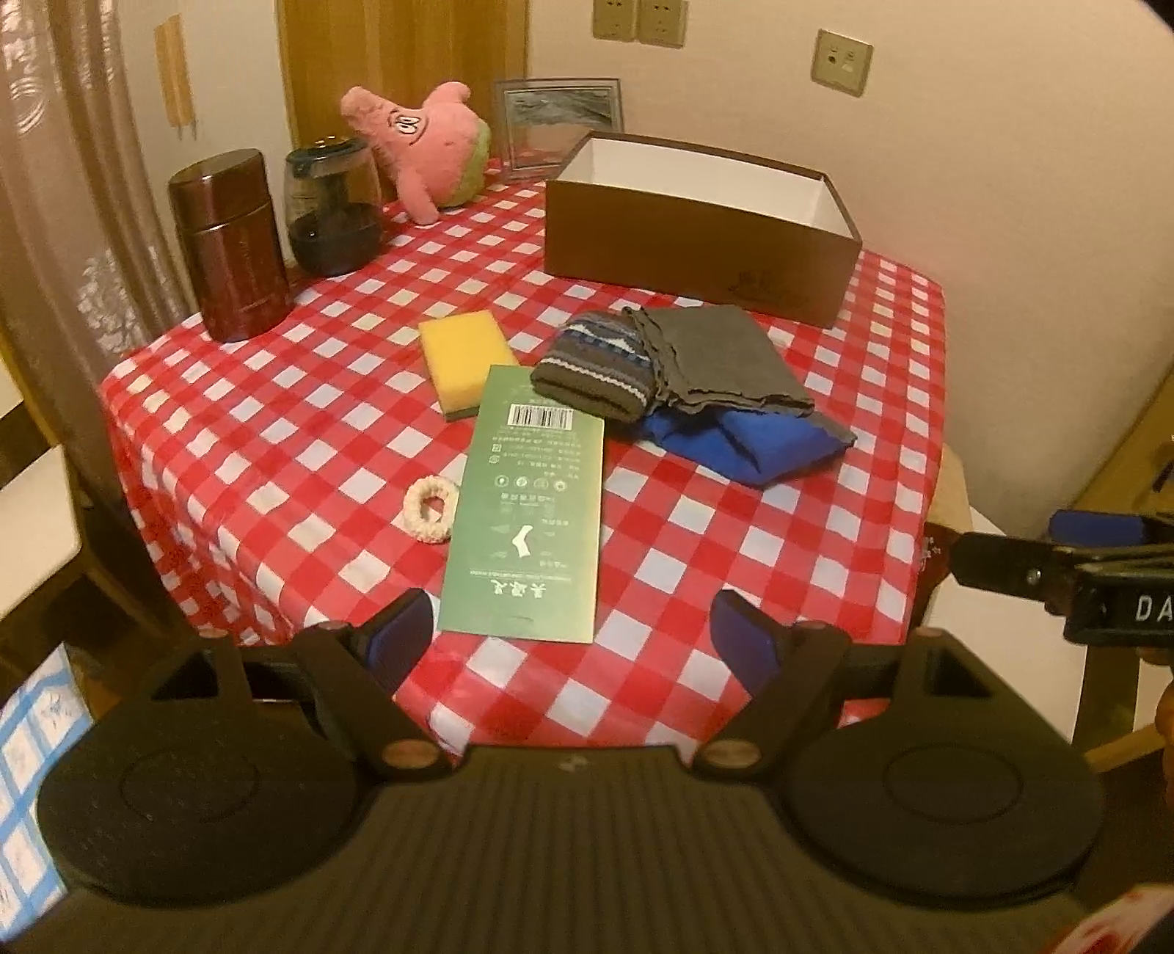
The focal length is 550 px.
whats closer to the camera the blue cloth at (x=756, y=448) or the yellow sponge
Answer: The blue cloth is closer.
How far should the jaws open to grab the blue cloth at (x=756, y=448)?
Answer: About 2.2 inches.
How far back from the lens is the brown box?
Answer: About 19.8 inches from the camera.
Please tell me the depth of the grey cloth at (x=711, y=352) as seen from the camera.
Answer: Estimated at 17.5 inches.
